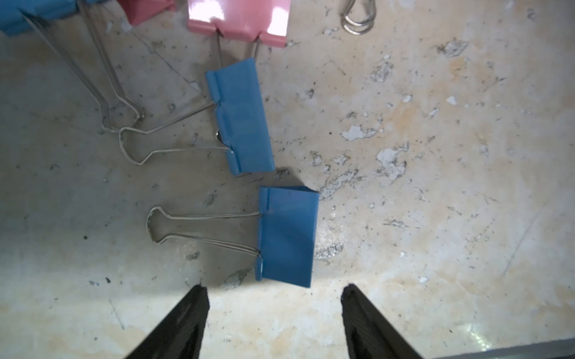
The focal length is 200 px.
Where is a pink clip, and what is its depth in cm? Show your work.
Location: (239, 21)
Opposite edges: (187, 21), (287, 23)
Span in the image = √((287 - 187)² + (23 - 21)²) = 100 px
Actual span ≈ 5.0 cm
Distance from the camera = focal length × actual span / span in the image = 200 × 5.0 / 100 = 10.0 cm
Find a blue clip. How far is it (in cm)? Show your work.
Location: (286, 236)
Opposite edges: (146, 221), (314, 237)
Span in the image = √((314 - 146)² + (237 - 221)²) = 169 px
Actual span ≈ 9.8 cm
Distance from the camera = focal length × actual span / span in the image = 200 × 9.8 / 169 = 11.6 cm
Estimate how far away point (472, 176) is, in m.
0.148
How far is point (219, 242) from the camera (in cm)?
12.6
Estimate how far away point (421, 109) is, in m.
0.136
